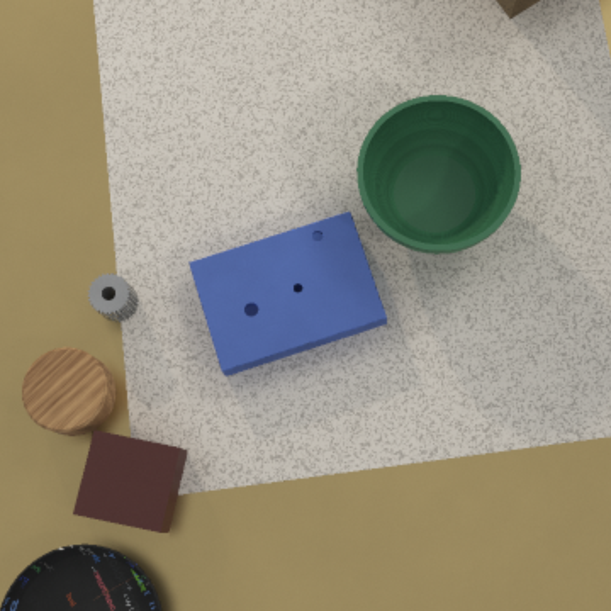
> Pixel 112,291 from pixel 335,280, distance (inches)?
5
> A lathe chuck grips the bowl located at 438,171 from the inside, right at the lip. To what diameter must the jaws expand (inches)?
3
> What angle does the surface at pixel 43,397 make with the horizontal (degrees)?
0
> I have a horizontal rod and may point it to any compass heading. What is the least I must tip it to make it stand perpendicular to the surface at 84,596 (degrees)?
90
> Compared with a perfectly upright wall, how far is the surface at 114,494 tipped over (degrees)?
90
